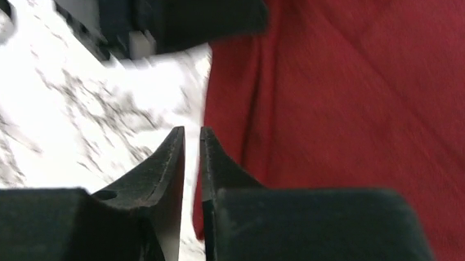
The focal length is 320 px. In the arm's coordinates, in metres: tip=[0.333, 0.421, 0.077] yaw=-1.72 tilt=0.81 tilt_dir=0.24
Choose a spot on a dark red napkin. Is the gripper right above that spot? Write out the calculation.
Dark red napkin: pixel (346, 98)
Where the gripper would land: (229, 112)
Offset right in the picture ≈ 0.067 m
Offset up in the picture ≈ 0.012 m
Picture right, in the arm's axes = (cos(yaw), sin(yaw)) = (cos(-1.72), sin(-1.72)) = (-0.149, -0.989)
Picture up, in the arm's axes = (-sin(yaw), cos(yaw)) = (0.989, -0.149)
Move = offset right × picture right + offset up × picture up = 0.067 × (-0.149, -0.989) + 0.012 × (0.989, -0.149) = (0.002, -0.068) m
Goal = tip + move = (0.333, 0.421) + (0.002, -0.068) = (0.335, 0.353) m
Length of the move = √(0.002² + (-0.068)²) = 0.068 m
Lined up (within 0.02 m)? 0.068 ≥ 0.02, so no
